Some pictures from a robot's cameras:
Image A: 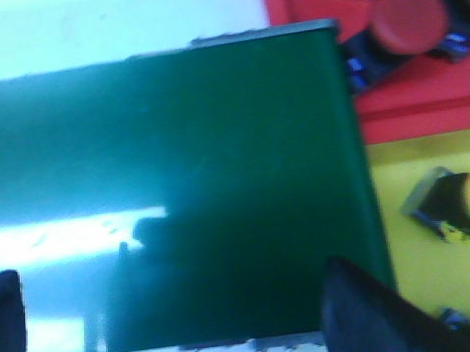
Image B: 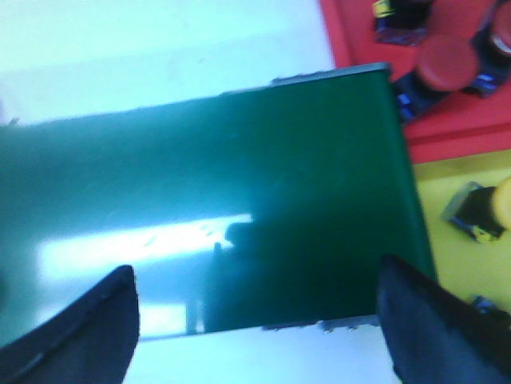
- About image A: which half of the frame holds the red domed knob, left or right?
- Right
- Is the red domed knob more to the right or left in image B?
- Right
